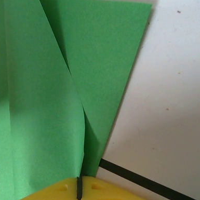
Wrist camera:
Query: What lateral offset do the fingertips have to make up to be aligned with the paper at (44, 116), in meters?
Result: 0.017 m to the left, more or less.
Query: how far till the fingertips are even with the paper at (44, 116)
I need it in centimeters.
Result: 2.0 cm in the pointing direction.
